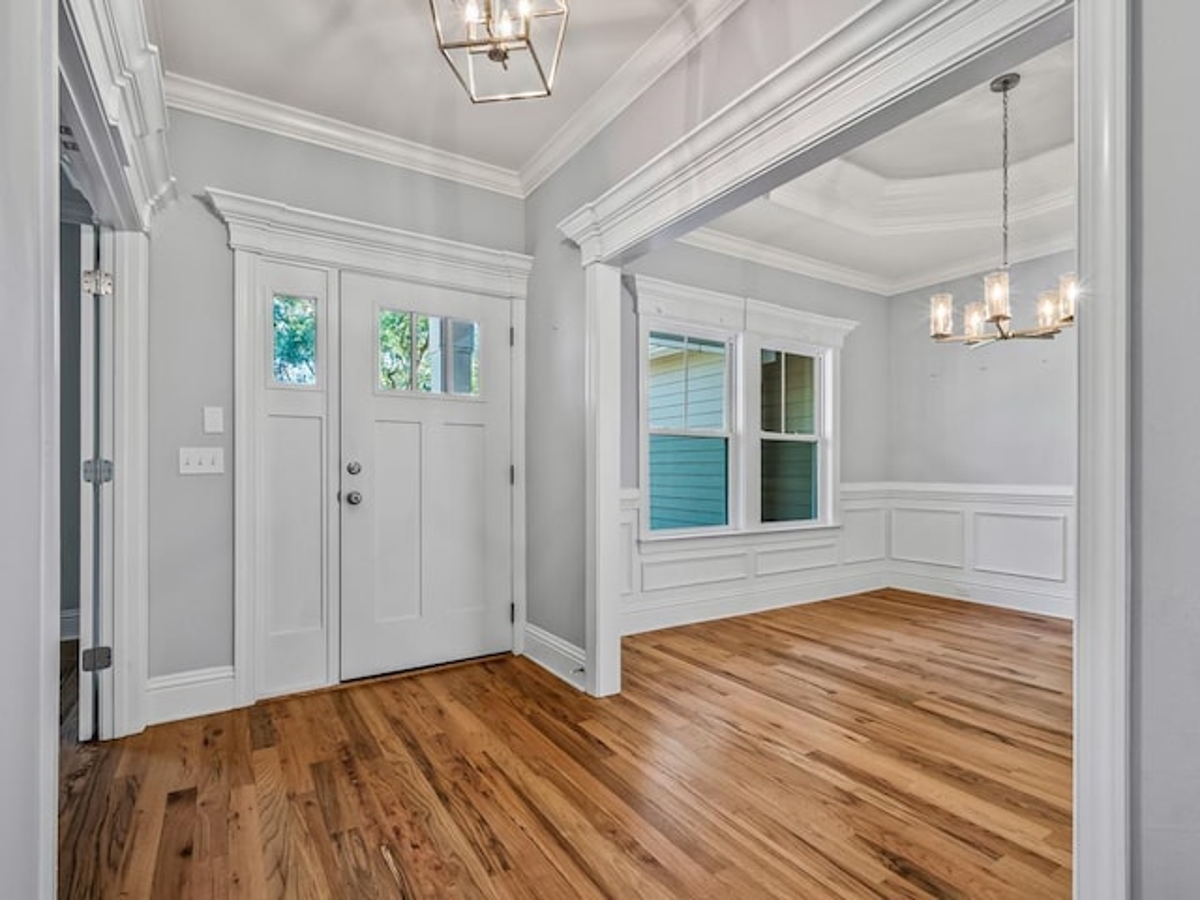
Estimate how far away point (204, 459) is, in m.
2.67
